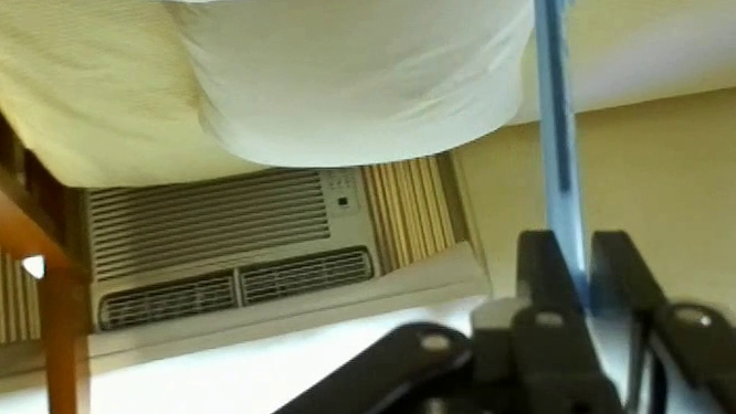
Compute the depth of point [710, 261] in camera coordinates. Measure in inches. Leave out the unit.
59.7

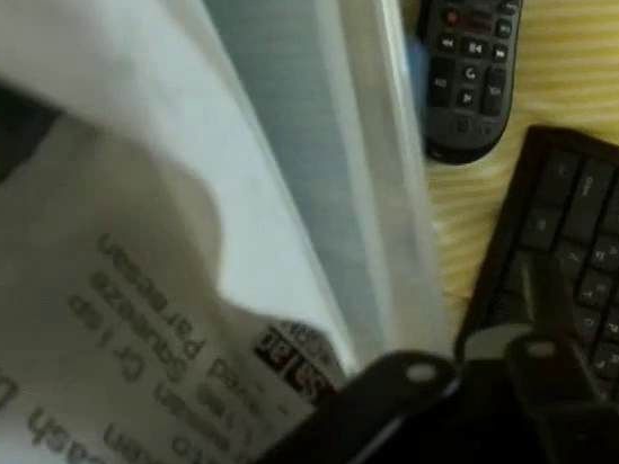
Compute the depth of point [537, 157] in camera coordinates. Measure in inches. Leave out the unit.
15.1

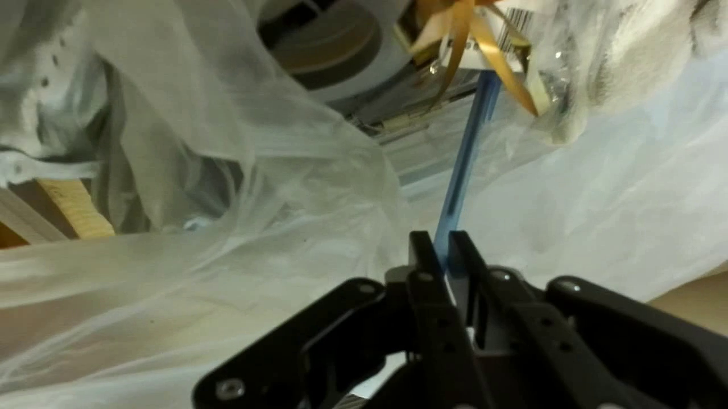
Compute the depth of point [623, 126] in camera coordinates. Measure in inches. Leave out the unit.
10.1

